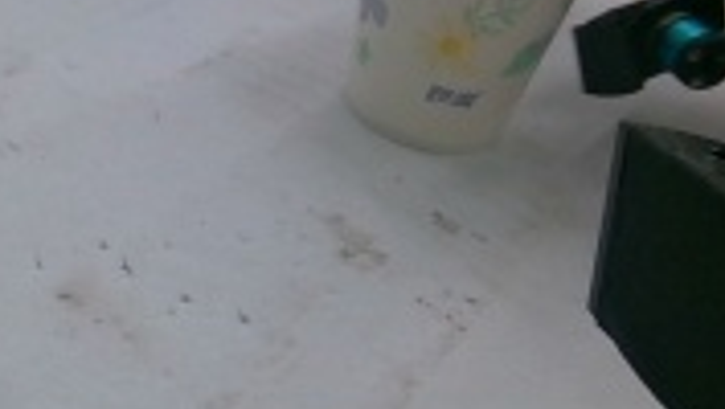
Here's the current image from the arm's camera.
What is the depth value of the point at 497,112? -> about 0.281 m
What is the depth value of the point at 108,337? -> about 0.189 m
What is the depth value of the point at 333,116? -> about 0.287 m
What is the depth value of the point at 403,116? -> about 0.277 m
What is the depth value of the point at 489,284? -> about 0.240 m
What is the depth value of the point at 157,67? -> about 0.285 m
